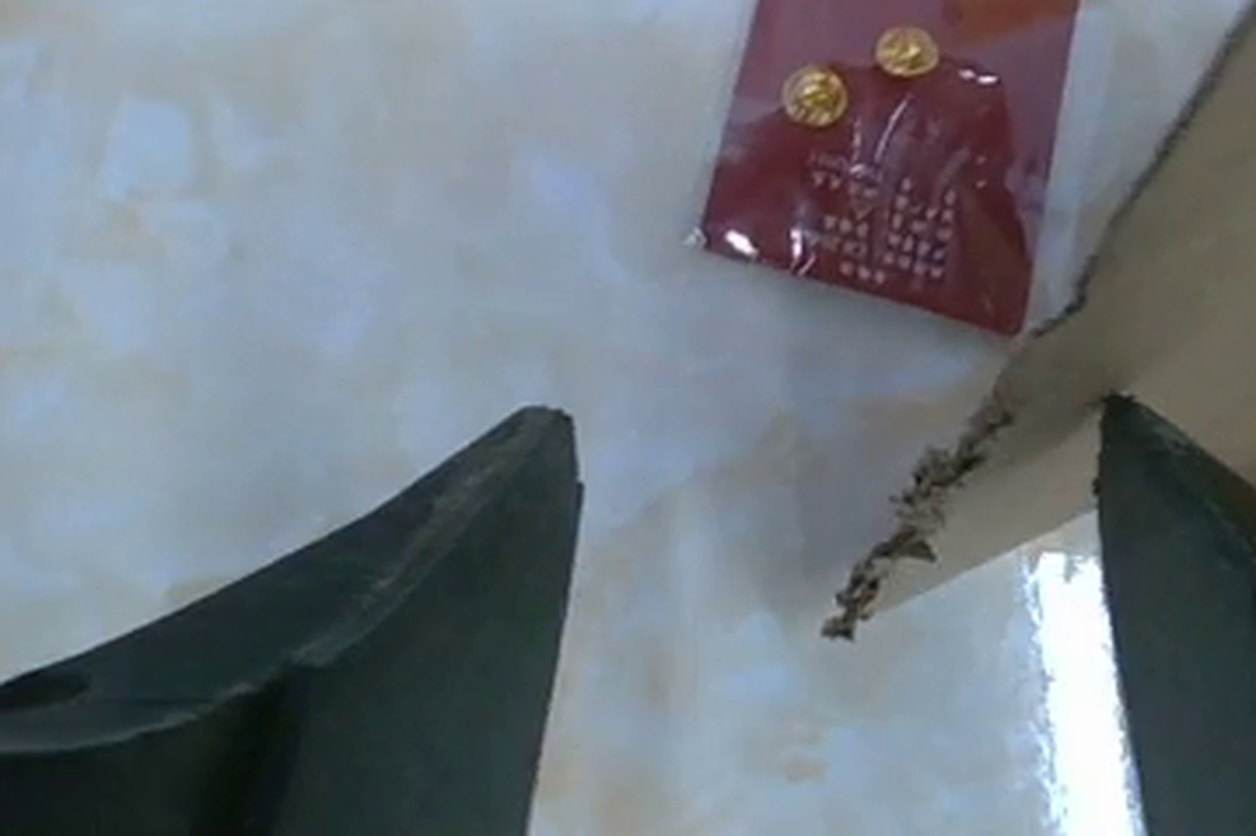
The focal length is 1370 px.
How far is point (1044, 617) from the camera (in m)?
0.23
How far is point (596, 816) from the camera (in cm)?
20.8
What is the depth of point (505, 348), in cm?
22.1
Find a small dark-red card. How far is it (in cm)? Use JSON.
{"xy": [886, 148], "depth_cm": 24.0}
